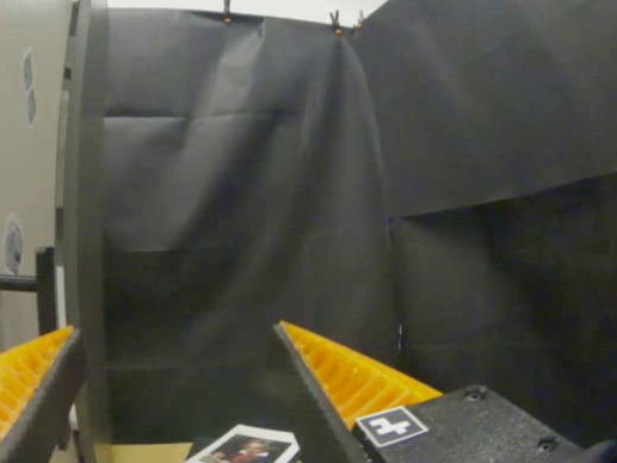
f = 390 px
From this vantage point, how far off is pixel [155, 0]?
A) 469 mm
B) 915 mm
B

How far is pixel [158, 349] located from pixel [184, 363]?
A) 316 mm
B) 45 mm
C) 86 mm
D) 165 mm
C

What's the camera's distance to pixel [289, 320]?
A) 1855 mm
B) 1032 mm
B

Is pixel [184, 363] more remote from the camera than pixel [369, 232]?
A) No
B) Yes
A

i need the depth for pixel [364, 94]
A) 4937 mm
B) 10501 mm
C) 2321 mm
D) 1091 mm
D

